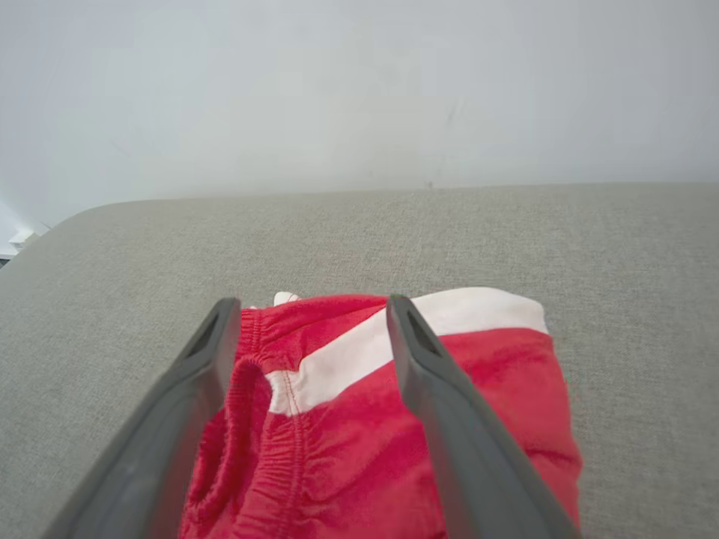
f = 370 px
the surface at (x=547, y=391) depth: 0.141 m
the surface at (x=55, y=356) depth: 0.256 m
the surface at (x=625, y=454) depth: 0.156 m
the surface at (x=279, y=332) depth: 0.178 m
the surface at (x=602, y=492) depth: 0.147 m
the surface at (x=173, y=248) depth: 0.337 m
